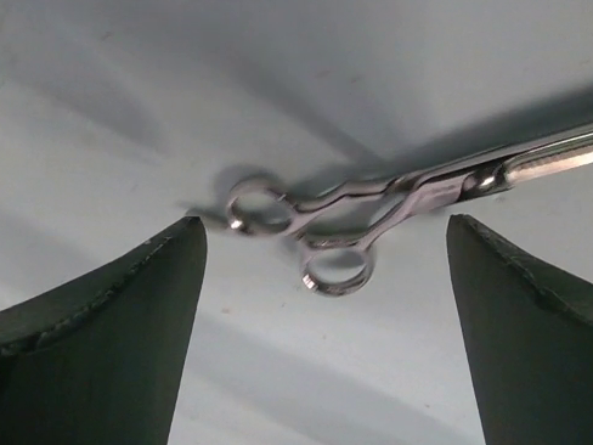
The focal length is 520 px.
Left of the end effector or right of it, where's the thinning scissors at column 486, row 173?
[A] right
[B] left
[A] right
